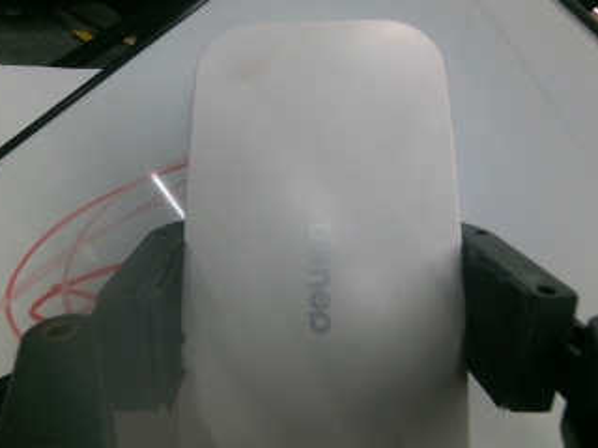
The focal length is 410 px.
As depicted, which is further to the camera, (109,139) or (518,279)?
(109,139)

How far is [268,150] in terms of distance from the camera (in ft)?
0.297

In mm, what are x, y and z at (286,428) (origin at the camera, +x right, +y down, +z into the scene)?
(-3, 42, 82)

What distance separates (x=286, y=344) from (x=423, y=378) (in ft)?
0.094

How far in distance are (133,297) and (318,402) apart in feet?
0.139

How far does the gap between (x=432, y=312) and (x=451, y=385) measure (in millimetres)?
15

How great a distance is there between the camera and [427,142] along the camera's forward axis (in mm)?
91

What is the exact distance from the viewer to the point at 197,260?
0.087m

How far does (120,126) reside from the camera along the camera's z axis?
123 millimetres

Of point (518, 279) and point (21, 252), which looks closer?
point (518, 279)

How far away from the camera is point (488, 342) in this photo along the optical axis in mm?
79

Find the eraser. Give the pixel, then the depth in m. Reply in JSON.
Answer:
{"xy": [322, 204], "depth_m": 0.088}

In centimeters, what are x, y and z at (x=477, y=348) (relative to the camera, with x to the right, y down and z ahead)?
(3.5, 2.5, 8.3)

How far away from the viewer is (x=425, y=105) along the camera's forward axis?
0.304 feet

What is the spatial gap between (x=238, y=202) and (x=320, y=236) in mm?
19

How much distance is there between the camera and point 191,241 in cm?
8.8

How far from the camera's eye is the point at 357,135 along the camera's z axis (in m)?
0.091

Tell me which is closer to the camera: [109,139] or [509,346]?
[509,346]

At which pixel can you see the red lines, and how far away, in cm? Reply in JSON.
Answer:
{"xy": [62, 288], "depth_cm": 11.7}
